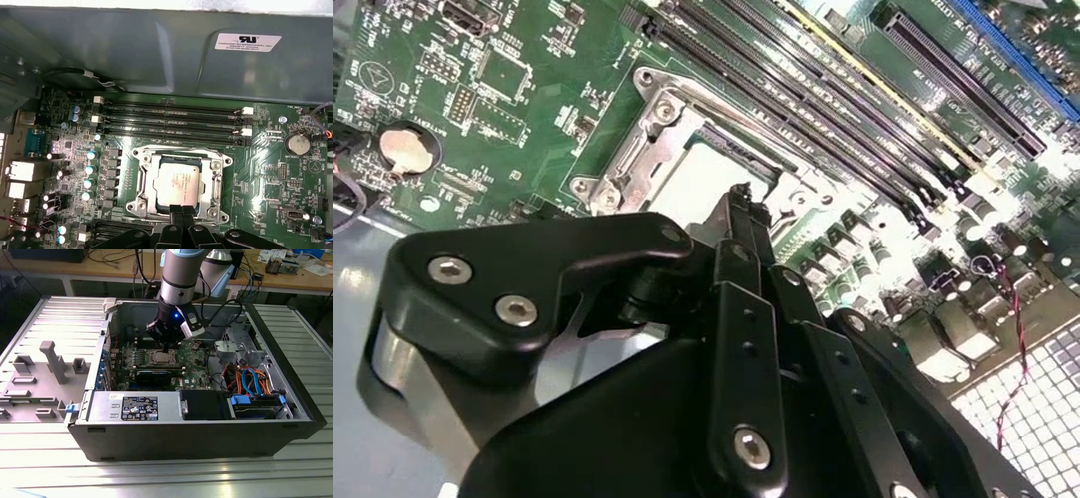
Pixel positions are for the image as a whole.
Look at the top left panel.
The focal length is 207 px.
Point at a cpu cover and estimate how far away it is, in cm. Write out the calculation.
Location: (149, 179)
Edges: (137, 180), (221, 186)
Apparent size = √((221 - 137)² + (186 - 180)²) = 84 px
Real size ≈ 8.3 cm
Distance from the camera = focal length × real size / apparent size = 207 × 8.3 / 84 = 20.5 cm
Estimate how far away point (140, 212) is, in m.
0.205
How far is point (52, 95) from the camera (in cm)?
22.8
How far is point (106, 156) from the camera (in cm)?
21.6
